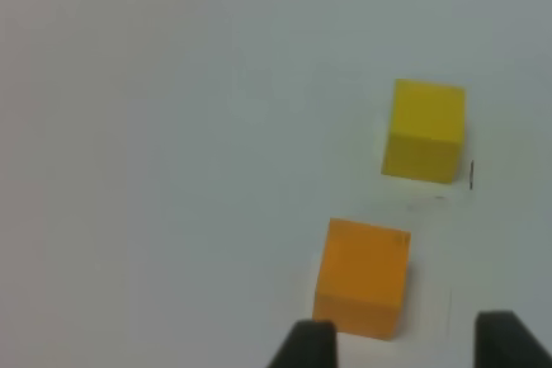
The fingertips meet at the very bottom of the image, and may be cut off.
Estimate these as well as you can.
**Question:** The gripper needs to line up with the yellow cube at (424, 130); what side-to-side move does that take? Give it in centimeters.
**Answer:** right by 3.3 cm

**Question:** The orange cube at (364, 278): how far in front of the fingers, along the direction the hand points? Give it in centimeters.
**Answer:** 20.6 cm

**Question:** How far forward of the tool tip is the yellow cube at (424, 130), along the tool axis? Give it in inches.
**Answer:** 11.2 in

